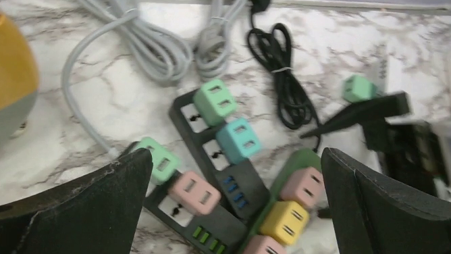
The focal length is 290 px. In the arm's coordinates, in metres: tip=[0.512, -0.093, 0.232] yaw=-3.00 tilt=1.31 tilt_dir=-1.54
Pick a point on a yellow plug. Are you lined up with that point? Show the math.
Yellow plug: pixel (285, 221)
Spot straight below the gripper: (185, 194)
Error right in the picture: about 0.103 m
Error up in the picture: about -0.020 m
Picture right, in the arm's axes = (cos(yaw), sin(yaw)) = (cos(-3.00), sin(-3.00)) = (-0.990, -0.141)
Picture up, in the arm's axes = (-sin(yaw), cos(yaw)) = (0.141, -0.990)
Move = error right * picture right + error up * picture up = 0.103 * (-0.990, -0.141) + (-0.020) * (0.141, -0.990) = (-0.105, 0.005) m
Goal = tip + move = (0.512, -0.093) + (-0.105, 0.005) = (0.407, -0.088) m
Length of the move = sqrt((-0.105)^2 + 0.005^2) = 0.105 m
Lined up (within 0.02 m)? 0.105 >= 0.02, so no
